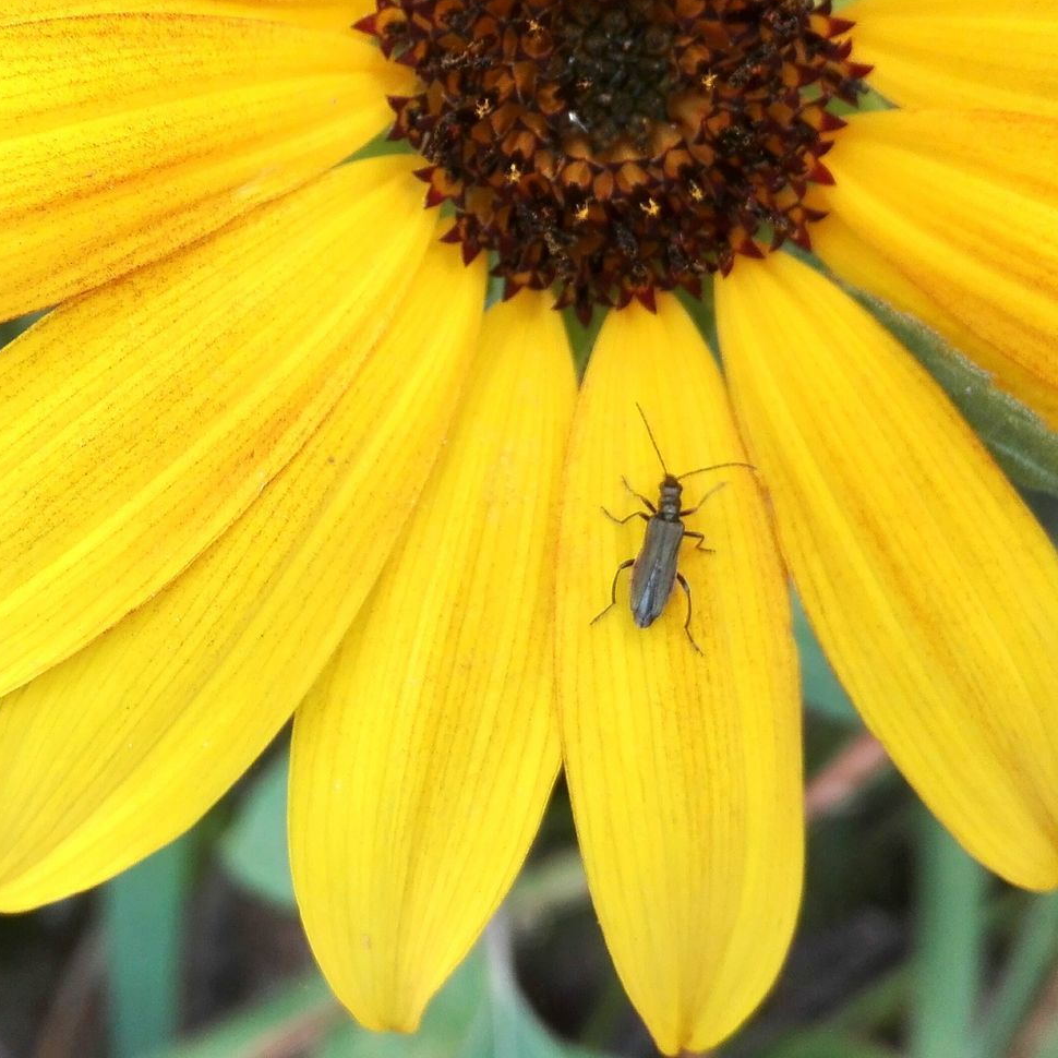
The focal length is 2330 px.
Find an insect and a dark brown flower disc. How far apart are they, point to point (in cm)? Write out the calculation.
Insect: at (660, 543), depth ≈ 11.0 cm
Dark brown flower disc: at (617, 61), depth ≈ 12.1 cm
Offset in the image plane ≈ 2.4 cm
Depth offset = 12.1 - 11.0 = 1.1 cm
Distance = √(offset in the image plane² + depth offset²) = √(2.4² + 1.1²) = 2.6 cm
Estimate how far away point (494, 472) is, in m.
0.116
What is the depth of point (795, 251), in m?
0.118
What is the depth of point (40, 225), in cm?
10.4
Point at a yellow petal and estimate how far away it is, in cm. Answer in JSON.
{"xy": [440, 698], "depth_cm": 11.1}
